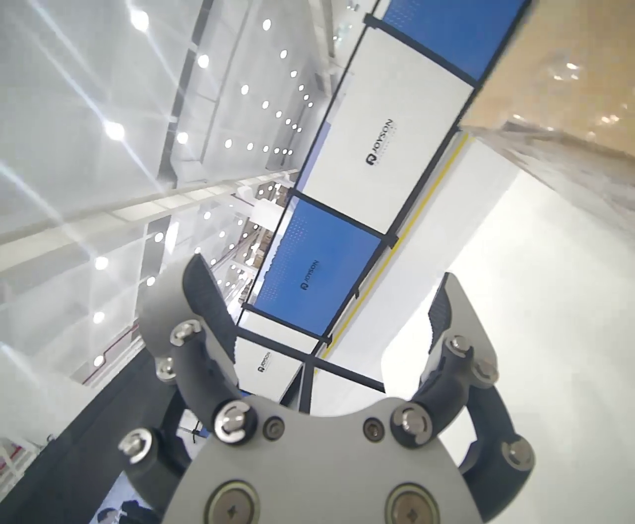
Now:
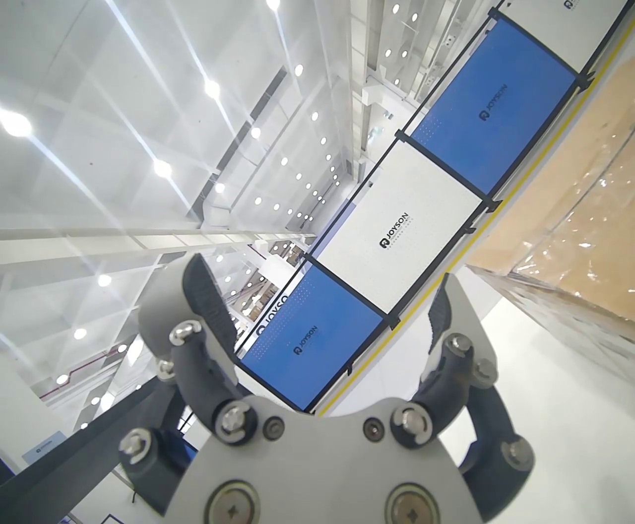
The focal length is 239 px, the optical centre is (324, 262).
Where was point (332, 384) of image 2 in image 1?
[343, 309]
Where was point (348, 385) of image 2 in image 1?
[357, 307]
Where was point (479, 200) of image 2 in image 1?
[470, 88]
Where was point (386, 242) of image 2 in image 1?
[372, 158]
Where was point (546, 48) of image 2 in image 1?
out of view
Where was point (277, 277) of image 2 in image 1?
[270, 222]
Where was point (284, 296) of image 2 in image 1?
[280, 239]
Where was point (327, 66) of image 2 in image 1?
out of view
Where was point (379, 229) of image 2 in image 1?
[363, 144]
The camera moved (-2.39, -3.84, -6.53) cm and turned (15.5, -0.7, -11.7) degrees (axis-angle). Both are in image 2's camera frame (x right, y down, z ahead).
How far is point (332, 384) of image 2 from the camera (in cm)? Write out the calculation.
Same point in image 1: (343, 309)
Lens distortion: small
With the camera's turn undone = (343, 309) rotated by (-15.5, 0.7, 11.7) degrees = (330, 385)
Parallax in x = 330 − 332 = -2 px, too small to triangulate
Estimated depth ≈ 254.9 cm
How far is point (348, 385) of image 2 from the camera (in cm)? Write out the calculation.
Same point in image 1: (357, 307)
Lens distortion: small
With the camera's turn undone = (357, 307) rotated by (-15.5, 0.7, 11.7) degrees = (346, 386)
Parallax in x = 346 − 348 = -2 px, too small to triangulate
Estimated depth ≈ 238.1 cm
